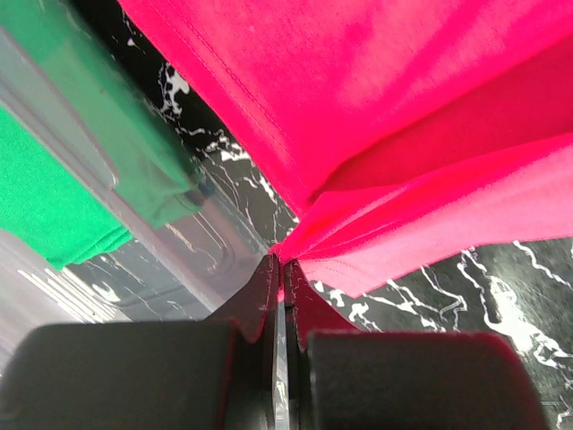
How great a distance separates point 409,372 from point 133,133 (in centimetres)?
16.9

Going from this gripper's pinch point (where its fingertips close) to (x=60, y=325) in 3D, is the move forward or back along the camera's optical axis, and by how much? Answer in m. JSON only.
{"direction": "back", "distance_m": 0.115}

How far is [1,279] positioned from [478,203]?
39.0 cm

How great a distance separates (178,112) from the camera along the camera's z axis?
0.20 m

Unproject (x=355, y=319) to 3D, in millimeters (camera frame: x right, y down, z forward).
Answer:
(52, 77, 267)

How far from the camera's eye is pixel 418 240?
20.0 centimetres

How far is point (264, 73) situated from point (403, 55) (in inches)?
2.49

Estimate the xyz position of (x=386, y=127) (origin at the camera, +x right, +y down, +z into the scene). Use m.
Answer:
(0.048, -0.045, 0.171)

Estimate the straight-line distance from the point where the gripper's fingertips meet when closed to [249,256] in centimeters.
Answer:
10.6

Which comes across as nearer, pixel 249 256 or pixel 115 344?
pixel 115 344

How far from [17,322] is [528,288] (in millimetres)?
410

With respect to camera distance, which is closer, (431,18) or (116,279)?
(431,18)

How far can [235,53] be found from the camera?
6.45 inches

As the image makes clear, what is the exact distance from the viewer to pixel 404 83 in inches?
6.10

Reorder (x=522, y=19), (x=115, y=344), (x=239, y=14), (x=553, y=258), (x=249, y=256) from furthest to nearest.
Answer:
(x=249, y=256) > (x=553, y=258) > (x=239, y=14) > (x=522, y=19) > (x=115, y=344)

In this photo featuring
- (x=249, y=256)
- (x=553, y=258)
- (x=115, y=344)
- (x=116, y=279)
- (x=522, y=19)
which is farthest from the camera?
(x=116, y=279)

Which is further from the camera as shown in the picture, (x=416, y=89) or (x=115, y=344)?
(x=416, y=89)

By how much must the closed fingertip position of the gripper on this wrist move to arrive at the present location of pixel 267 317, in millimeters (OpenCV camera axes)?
(-3, 4, -68)

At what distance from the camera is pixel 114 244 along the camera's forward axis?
0.861 feet

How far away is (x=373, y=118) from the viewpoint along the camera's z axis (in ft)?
0.55

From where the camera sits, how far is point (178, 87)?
18.6 cm

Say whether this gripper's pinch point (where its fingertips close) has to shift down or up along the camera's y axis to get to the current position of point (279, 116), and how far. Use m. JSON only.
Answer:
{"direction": "up", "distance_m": 0.071}

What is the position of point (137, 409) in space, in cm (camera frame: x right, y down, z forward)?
(-1.3, 1.6, 2.9)

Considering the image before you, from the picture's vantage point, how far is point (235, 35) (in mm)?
159

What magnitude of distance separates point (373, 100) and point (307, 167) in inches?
1.97

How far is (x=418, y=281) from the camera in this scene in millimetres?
227

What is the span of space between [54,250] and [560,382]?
0.40 m
